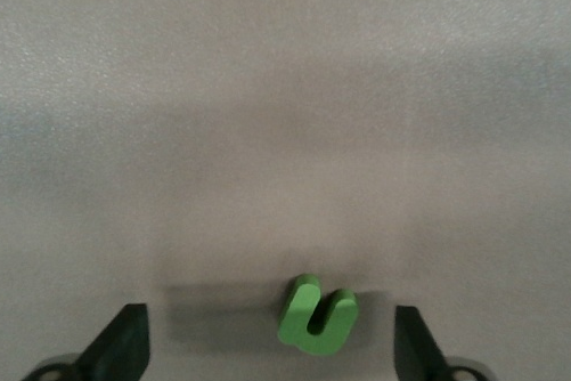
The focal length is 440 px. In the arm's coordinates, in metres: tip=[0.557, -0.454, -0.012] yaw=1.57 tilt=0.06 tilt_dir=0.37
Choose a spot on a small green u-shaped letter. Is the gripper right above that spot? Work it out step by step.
Small green u-shaped letter: pixel (319, 315)
Spot straight below the gripper: (271, 332)
Gap right in the image ≈ 0.017 m
Gap up in the image ≈ 0.010 m
Image right, in the arm's axes = (cos(yaw), sin(yaw)) = (cos(1.57), sin(1.57)) = (0.001, 1.000)
Image up, in the arm's axes = (-sin(yaw), cos(yaw)) = (-1.000, 0.001)
Move = gap right × image right + gap up × image up = 0.017 × (0.001, 1.000) + 0.010 × (-1.000, 0.001) = (-0.010, 0.017) m
Target = tip + move = (0.557, -0.454) + (-0.010, 0.017) = (0.547, -0.437) m
Distance to move = √((-0.010)² + 0.017²) = 0.01972 m
Lined up (within 0.02 m)? 0.01972 < 0.02, so yes
